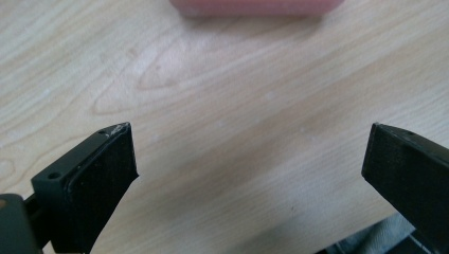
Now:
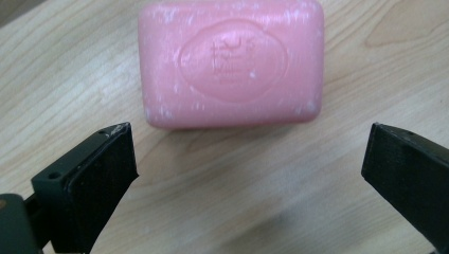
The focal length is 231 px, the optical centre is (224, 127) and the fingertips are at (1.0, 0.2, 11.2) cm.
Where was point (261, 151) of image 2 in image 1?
[282, 54]
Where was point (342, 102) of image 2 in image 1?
[370, 4]
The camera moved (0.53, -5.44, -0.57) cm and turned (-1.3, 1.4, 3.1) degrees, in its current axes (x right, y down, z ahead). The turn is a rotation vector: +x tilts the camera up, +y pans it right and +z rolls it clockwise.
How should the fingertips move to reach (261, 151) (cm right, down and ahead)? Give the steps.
Match in image 1: (282, 54)
Lens distortion: small
Corrected for the turn = (282, 54) rotated by (1.3, -1.4, -3.1) degrees = (272, 46)
Parallax in y = 46 − 151 = -105 px
Pixels from centre = 46 − 127 = -81 px
Depth = (focal length × move down − pixels from centre × move ahead) ÷ parallax = (231 × (-5.44) − (-81) × (-0.57)) ÷ (-105) = (-1256.64 − 46.17) ÷ (-105) = -1302.81 ÷ (-105) = 12.4 cm
Right of the camera = (x − centre x) × depth ÷ focal length = (261 − 224) × 12.4 ÷ 231 = 2.0 cm
Down from the camera = (y − centre y) × depth ÷ focal length = (151 − 127) × 12.4 ÷ 231 = 1.3 cm
Offset = (right, down, depth) − fingertips = (2.0, 1.3, 12.4) − (1.0, 0.2, 11.2) = (1.0, 1.1, 1.2) cm
Between the fingers? maybe
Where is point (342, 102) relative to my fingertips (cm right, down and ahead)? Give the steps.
Match in image 1: (370, 4)
Lens distortion: small
Corrected for the turn = (370, 4) rotated by (1.3, -1.4, -3.1) degrees = (357, -9)
Parallax in y = -9 − 102 = -111 px
Pixels from centre = -9 − 127 = -136 px
Depth = (focal length × move down − pixels from centre × move ahead) ÷ parallax = (231 × (-5.44) − (-136) × (-0.57)) ÷ (-111) = (-1256.64 − 77.52) ÷ (-111) = -1334.16 ÷ (-111) = 12.0 cm
Right of the camera = (x − centre x) × depth ÷ focal length = (342 − 224) × 12.0 ÷ 231 = 6.1 cm
Down from the camera = (y − centre y) × depth ÷ focal length = (102 − 127) × 12.0 ÷ 231 = -1.3 cm
Offset = (right, down, depth) − fingertips = (6.1, -1.3, 12.0) − (1.0, 0.2, 11.2) = (5.1, -1.5, 0.8) cm
Between the fingers? no
